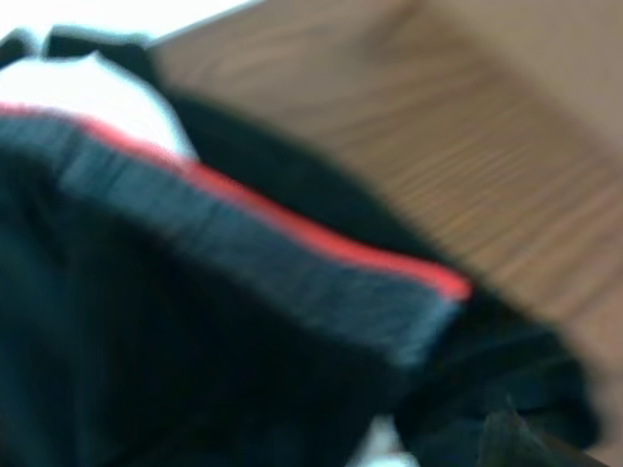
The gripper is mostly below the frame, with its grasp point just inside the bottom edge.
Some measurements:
Question: Left or right: where is the black garment near (62, 312) relative to the jaws?
Answer: Left

Question: Going 0.2 m along the direction the fingers point: short of the black garment near (62, 312) still?
Answer: Nope

